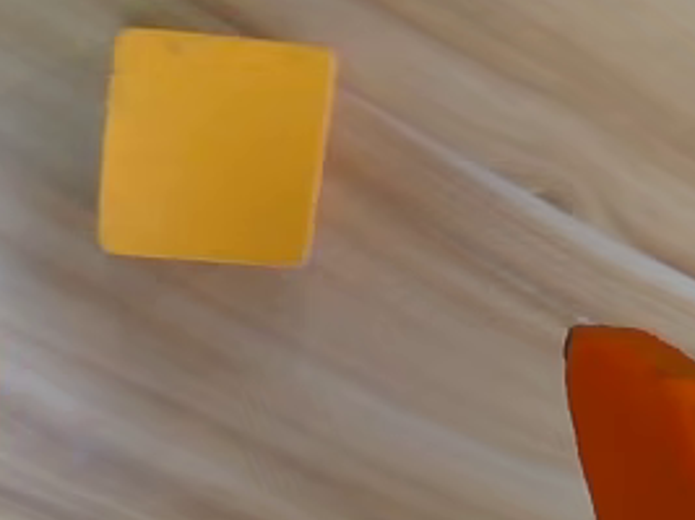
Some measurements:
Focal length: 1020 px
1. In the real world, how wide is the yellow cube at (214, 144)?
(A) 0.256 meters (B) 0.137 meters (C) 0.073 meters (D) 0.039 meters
D
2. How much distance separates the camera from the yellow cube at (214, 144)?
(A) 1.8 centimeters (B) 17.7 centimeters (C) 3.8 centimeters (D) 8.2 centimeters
B
